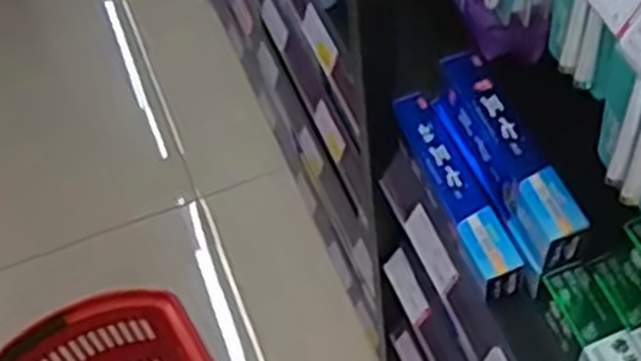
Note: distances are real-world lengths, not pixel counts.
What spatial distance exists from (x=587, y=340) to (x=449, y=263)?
6.73 inches

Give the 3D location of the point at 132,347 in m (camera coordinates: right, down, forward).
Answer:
(-0.293, 0.267, 1.433)

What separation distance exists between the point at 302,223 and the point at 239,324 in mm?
327

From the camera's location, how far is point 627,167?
22.73 inches

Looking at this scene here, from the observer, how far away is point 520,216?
30.39 inches

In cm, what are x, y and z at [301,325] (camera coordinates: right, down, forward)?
(-4.2, 34.1, 204.0)

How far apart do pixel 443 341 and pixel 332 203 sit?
495 mm

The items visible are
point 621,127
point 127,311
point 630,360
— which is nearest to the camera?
point 621,127

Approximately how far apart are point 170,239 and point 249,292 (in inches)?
9.74

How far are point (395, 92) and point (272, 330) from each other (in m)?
1.247

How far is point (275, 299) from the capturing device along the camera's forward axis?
204.5 cm

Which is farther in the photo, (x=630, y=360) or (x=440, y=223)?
(x=440, y=223)

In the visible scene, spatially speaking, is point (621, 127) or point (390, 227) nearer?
point (621, 127)

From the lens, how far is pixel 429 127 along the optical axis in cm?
88.6

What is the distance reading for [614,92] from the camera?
22.46 inches

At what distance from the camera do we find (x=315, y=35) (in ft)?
3.578

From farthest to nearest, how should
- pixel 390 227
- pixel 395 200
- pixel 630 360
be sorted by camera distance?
1. pixel 390 227
2. pixel 395 200
3. pixel 630 360

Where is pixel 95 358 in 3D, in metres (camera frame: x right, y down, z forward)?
(-0.350, 0.283, 1.431)

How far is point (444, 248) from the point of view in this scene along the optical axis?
2.800 feet

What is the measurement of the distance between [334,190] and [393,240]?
389 millimetres

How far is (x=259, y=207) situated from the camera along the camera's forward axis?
1.944 m

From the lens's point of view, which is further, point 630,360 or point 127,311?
point 127,311

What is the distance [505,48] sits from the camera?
973 millimetres
